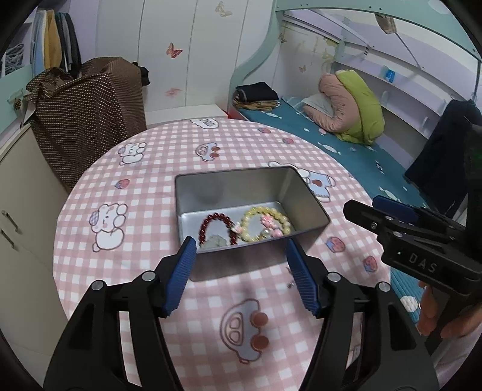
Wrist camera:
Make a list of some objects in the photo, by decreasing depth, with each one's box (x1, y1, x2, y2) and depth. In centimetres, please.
brown folded clothing: [233, 100, 278, 111], 135.3 cm
black folded clothing: [234, 82, 279, 103], 129.6 cm
yellow beaded bracelet: [232, 206, 291, 242], 23.8 cm
gray rectangular box: [175, 166, 330, 281], 23.0 cm
dark red beaded bracelet: [199, 213, 237, 245], 22.7 cm
small blue object: [163, 238, 197, 316], 7.7 cm
small blue object: [286, 239, 321, 316], 7.6 cm

